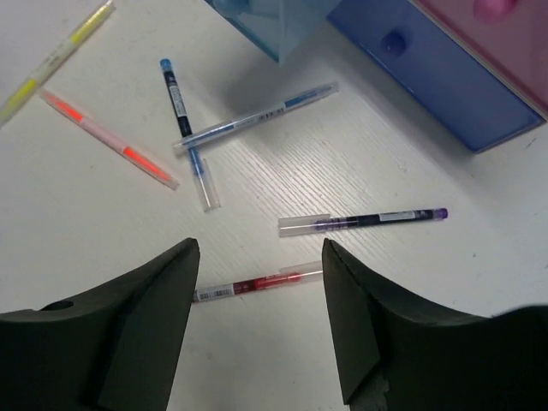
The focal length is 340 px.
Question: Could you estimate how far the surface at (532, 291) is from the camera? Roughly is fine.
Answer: Approximately 28 centimeters

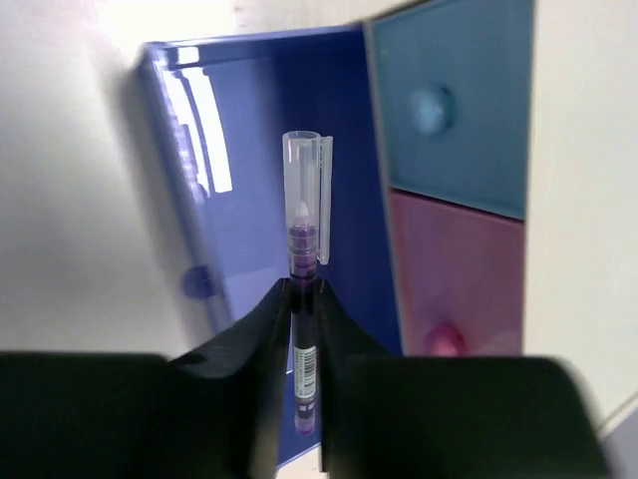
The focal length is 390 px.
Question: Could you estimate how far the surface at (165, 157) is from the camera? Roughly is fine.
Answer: Approximately 22 centimeters

